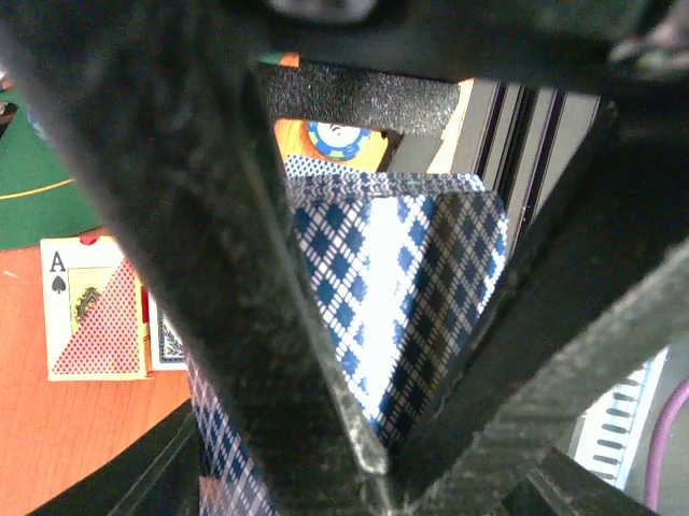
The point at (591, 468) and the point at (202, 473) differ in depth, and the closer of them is the point at (202, 473).
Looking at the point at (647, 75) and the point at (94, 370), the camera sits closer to the point at (647, 75).
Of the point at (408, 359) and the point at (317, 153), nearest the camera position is the point at (408, 359).
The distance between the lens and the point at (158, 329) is 265 mm.
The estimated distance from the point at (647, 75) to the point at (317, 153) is 257 mm.
